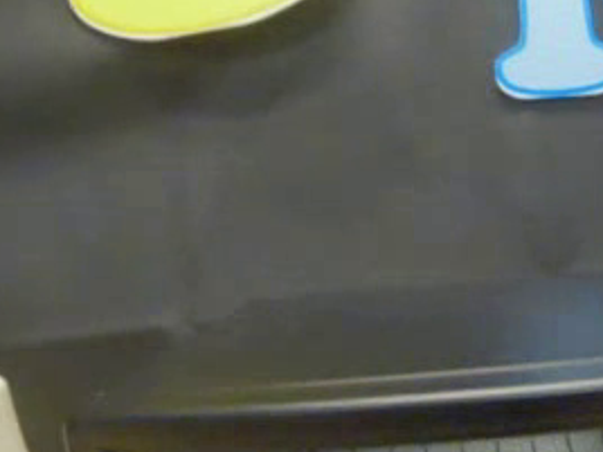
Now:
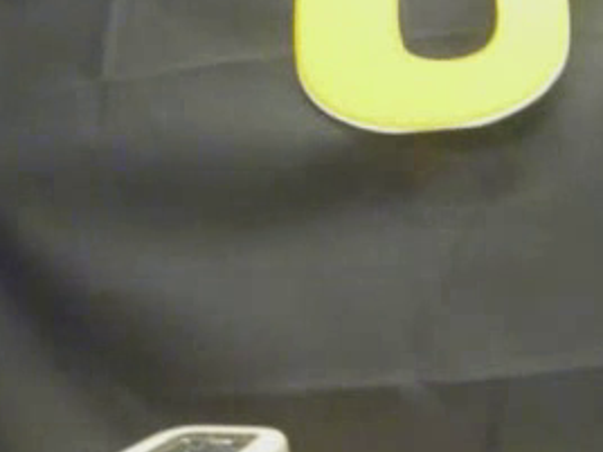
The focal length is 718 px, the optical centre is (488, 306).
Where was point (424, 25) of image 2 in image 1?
out of view
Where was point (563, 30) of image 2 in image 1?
out of view
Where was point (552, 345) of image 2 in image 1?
[338, 278]
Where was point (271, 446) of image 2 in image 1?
out of view
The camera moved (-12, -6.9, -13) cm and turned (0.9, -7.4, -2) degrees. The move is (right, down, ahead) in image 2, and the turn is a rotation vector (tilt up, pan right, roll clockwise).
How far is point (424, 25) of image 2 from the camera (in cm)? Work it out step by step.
In image 1: out of view, so can't triangulate
Estimated depth ≈ 77.4 cm
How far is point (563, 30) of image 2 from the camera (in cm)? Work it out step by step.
In image 1: out of view, so can't triangulate
Estimated depth ≈ 74.9 cm
